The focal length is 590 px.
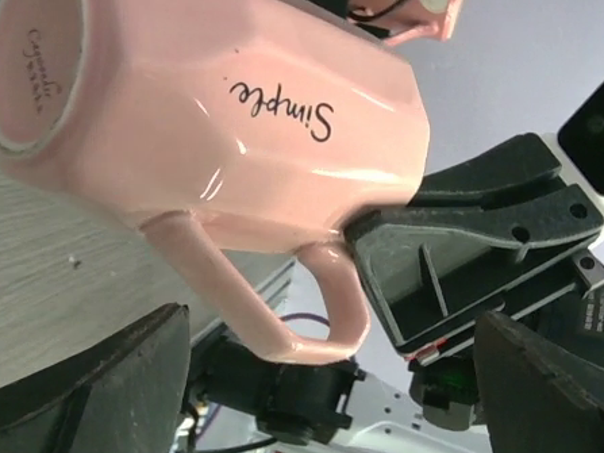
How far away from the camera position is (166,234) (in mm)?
142

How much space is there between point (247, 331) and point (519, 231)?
12.4 cm

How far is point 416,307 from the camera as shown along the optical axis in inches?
9.18

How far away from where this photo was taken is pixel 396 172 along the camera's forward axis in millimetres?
178

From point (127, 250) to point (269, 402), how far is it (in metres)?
0.234

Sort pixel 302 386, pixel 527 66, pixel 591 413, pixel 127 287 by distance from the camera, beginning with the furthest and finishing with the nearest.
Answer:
pixel 527 66
pixel 302 386
pixel 127 287
pixel 591 413

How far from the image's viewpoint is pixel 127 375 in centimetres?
10.3

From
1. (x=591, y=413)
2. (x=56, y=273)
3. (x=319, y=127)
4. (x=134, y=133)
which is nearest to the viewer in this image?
(x=591, y=413)

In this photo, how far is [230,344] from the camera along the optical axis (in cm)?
58.4

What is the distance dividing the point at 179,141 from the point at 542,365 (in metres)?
0.088

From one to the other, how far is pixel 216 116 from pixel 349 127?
42 mm

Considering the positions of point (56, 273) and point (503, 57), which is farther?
point (503, 57)

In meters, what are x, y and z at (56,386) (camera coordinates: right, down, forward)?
(-0.038, 0.024, 0.091)

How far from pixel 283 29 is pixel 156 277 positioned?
0.316 metres

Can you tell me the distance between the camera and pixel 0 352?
0.286 metres

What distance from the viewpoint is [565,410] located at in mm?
83

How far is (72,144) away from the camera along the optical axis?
124mm

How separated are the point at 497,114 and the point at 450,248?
0.602 meters

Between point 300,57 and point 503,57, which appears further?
point 503,57

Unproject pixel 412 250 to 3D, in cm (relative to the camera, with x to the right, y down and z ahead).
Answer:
(3.9, 0.9, 20.3)

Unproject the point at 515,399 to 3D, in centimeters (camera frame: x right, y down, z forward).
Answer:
(4.0, 3.3, 10.6)

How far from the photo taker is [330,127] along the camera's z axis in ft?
0.511

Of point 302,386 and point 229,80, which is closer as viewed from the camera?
point 229,80
